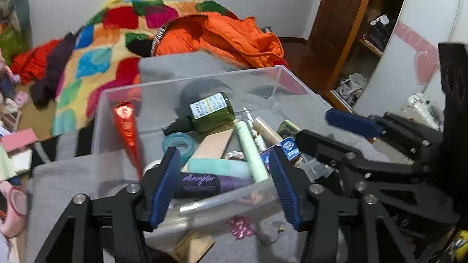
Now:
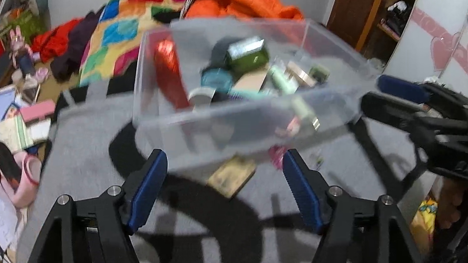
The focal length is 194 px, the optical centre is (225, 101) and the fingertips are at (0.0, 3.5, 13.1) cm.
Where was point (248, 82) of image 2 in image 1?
[212, 142]
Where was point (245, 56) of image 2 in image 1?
[208, 117]
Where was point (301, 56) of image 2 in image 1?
[273, 101]
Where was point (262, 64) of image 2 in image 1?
[228, 121]
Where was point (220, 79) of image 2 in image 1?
[182, 142]
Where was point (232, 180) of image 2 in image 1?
[192, 253]
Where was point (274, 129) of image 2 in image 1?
[236, 199]
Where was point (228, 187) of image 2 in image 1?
[187, 260]
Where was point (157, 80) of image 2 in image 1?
[120, 142]
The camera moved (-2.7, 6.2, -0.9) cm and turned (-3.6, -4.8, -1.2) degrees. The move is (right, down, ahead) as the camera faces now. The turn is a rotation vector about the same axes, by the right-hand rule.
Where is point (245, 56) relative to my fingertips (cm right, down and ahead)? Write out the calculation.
In image 1: (208, 117)
Lens distortion: small
Corrected for the turn = (208, 117) rotated by (3.6, 4.8, 1.2) degrees = (224, 105)
Parallax in y = 105 - 56 = 49 px
Pixels from centre = 105 - 101 = 4 px
Depth = (focal length * move down - pixels from centre * move ahead) / parallax = (194 * 6.2 - 4 * (-0.9)) / 49 = (1202.8 - (-3.6)) / 49 = 1206.4 / 49 = 24.6 cm
Right of the camera = (x - centre x) * depth / focal length = (245 - 225) * 24.6 / 194 = 2.5 cm
Down from the camera = (y - centre y) * depth / focal length = (56 - 101) * 24.6 / 194 = -5.7 cm
Offset = (right, down, depth) - fingertips = (2.5, -5.7, 24.6) - (0.0, 3.5, 13.1) = (2.5, -9.2, 11.5) cm
If I closed now, would that point be between the fingertips? no
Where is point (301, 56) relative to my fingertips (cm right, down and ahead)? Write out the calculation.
In image 1: (273, 101)
Lens distortion: too large to triangulate
Depth by eye: about 31.2 cm
Right of the camera: about 13.1 cm
Down from the camera: about -7.9 cm
Offset = (right, down, depth) - fingertips = (13.1, -7.9, 31.2) - (0.0, 3.5, 13.1) = (13.1, -11.4, 18.1) cm
If I closed now, would that point be between the fingertips? no
